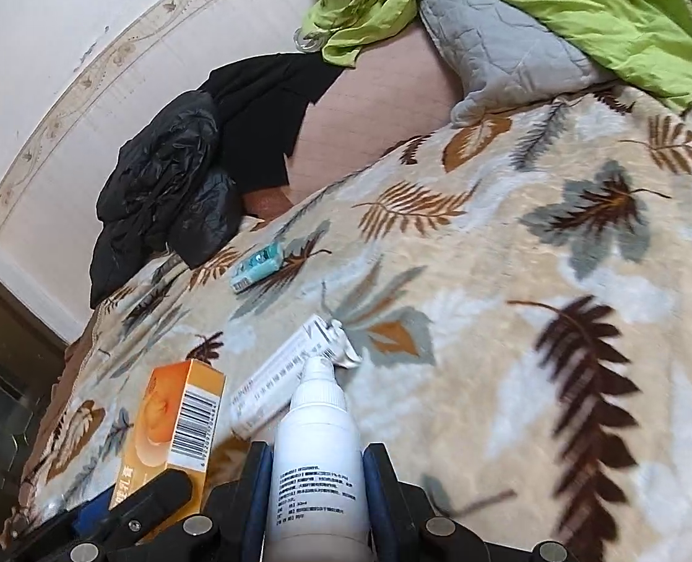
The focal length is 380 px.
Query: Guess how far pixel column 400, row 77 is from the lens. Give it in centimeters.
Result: 62.7
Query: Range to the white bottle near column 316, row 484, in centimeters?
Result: 9.1
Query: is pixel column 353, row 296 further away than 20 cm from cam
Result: Yes.
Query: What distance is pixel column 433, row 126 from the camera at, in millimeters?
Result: 657
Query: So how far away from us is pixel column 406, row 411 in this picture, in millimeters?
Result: 227
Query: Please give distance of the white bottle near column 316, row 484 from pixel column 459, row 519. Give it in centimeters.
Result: 10.9
